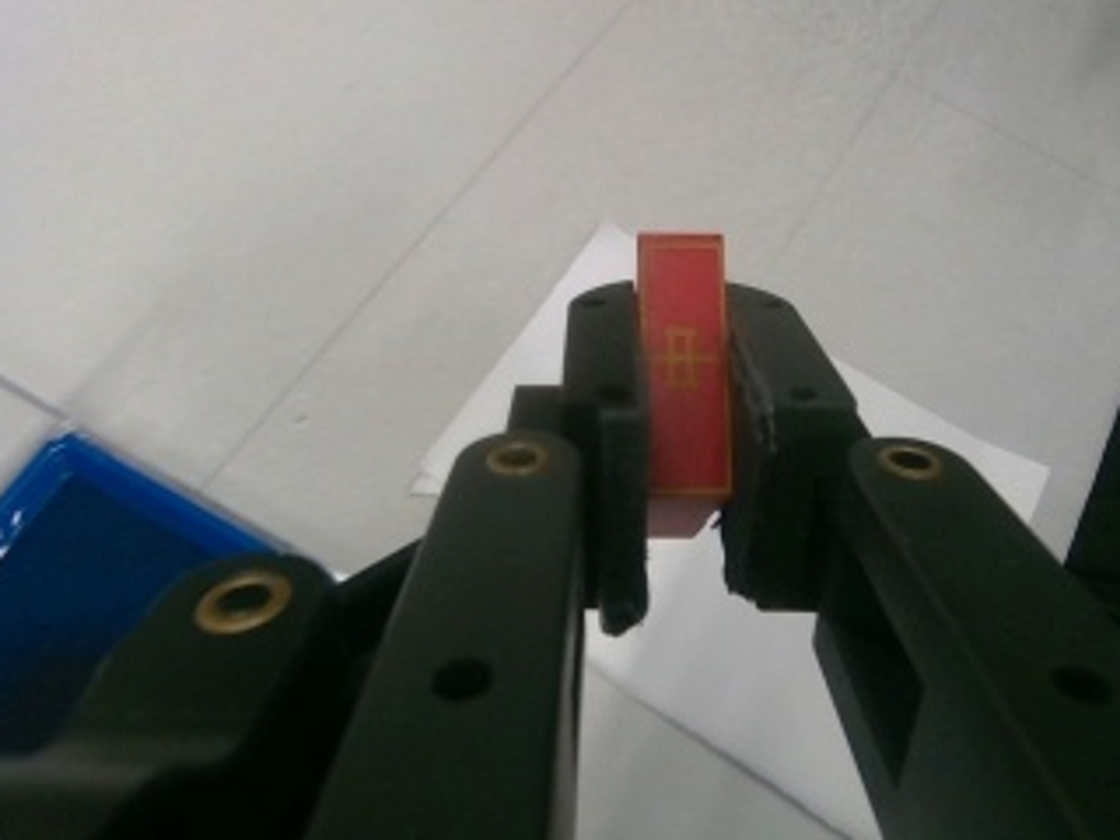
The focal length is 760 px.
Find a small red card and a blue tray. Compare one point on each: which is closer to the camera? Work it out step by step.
Small red card: at (684, 365), depth ≈ 10.3 cm
Blue tray: at (8, 607), depth ≈ 16.4 cm
Comparison: 10.3 < 16.4
Closer: small red card
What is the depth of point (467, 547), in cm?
6.7
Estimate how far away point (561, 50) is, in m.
0.26
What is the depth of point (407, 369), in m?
0.21
